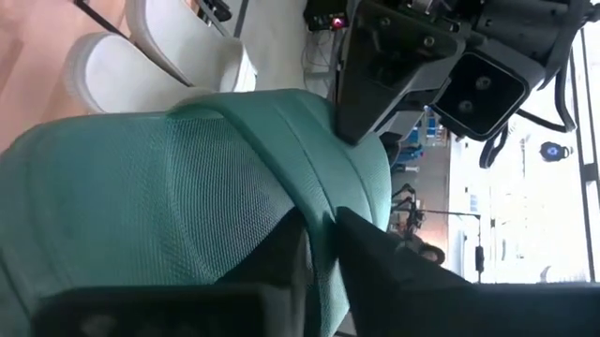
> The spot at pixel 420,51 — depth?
164 mm
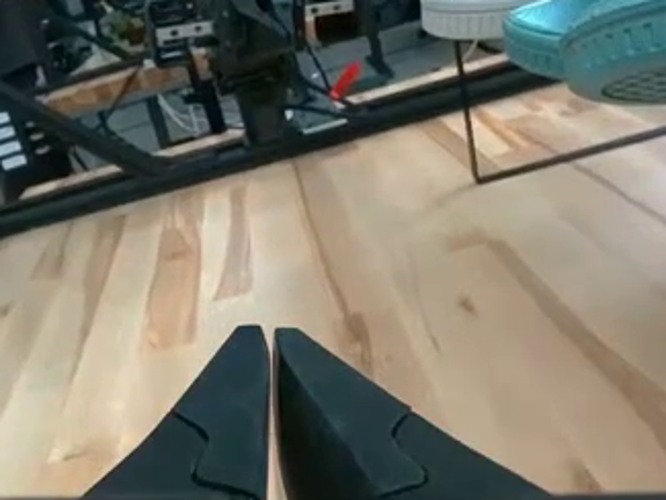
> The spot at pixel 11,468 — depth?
361 mm
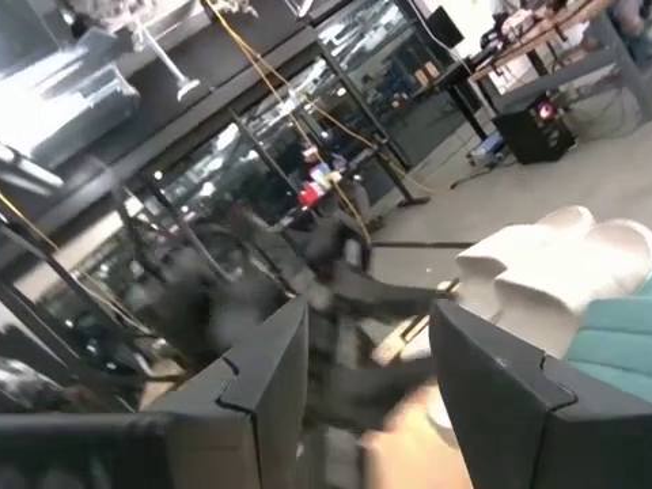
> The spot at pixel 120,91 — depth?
3946 mm
